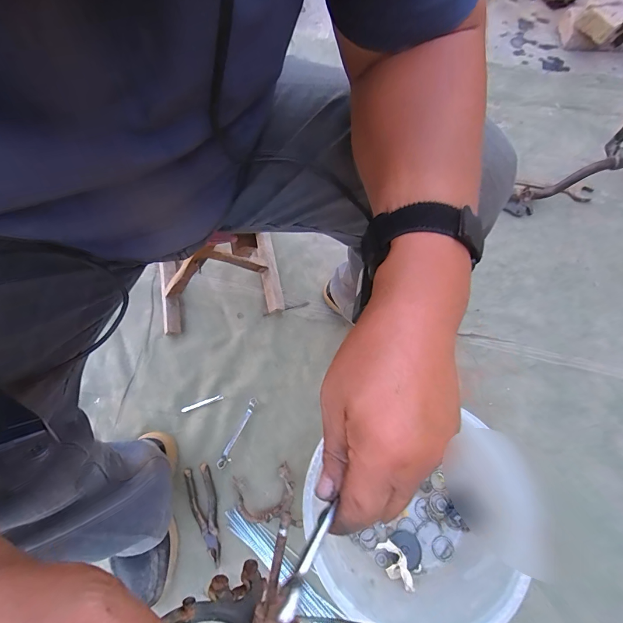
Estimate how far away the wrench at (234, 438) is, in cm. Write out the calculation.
Opposite edges: (256, 399), (219, 469)
Real size parallel to the image plane: about 15.6 cm
Size in pixels = sqrt((256 - 219)^2 + (469 - 399)^2) = 79 px
Focal length: about 340 px
Distance from the camera = focal length * real size / size in pixels = 340 * 15.6 / 79 = 67.1 cm
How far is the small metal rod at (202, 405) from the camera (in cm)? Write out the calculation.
Opposite edges: (180, 412), (223, 395)
Real size parallel to the image plane: about 9.4 cm
Size in pixels = sqrt((223 - 180)^2 + (412 - 395)^2) = 46 px
Distance from the camera = focal length * real size / size in pixels = 340 * 9.4 / 46 = 69.5 cm
